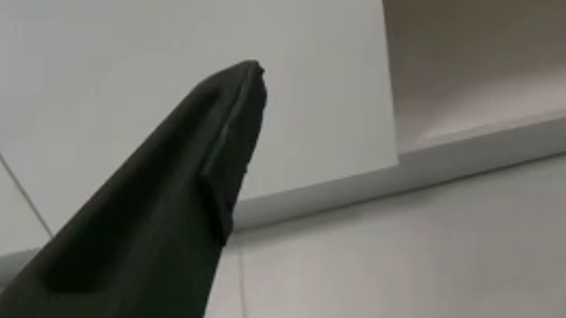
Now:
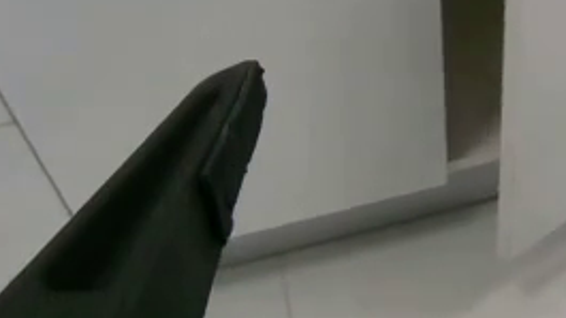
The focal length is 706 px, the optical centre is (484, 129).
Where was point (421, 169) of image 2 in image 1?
[372, 151]
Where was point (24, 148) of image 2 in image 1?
out of view
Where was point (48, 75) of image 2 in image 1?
out of view
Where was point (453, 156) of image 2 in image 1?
[404, 139]
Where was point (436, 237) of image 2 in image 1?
[391, 219]
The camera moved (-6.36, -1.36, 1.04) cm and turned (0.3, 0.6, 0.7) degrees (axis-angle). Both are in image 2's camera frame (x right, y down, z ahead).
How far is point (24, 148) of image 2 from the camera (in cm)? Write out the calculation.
In image 1: out of view, so can't triangulate
Estimated depth: about 60.1 cm
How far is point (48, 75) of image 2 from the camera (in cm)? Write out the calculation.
In image 1: out of view, so can't triangulate
Estimated depth: about 56.5 cm
